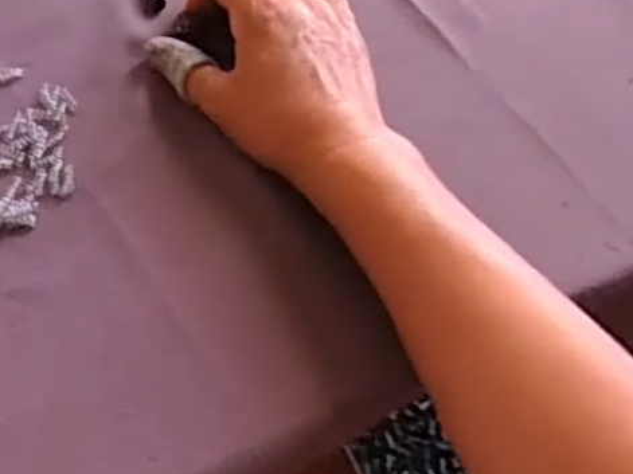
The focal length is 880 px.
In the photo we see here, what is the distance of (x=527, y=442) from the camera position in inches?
13.19

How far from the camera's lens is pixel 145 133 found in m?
0.44

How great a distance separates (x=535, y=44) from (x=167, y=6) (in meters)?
0.22

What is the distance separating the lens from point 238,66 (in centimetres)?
43.0

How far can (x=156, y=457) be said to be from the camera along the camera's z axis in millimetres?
363

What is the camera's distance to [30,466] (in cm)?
34.9

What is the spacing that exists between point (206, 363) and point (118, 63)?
0.18m

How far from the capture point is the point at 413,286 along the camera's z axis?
384mm

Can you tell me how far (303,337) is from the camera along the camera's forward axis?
1.328ft

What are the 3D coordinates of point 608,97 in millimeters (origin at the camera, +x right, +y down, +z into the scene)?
(160, -82, 546)

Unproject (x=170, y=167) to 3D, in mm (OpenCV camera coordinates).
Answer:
(-75, -35, 435)

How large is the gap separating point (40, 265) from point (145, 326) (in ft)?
0.19

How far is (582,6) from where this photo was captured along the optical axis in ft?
1.88

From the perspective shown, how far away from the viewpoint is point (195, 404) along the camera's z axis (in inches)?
14.90

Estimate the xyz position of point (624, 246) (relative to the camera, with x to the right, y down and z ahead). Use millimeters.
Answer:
(148, 3, 489)
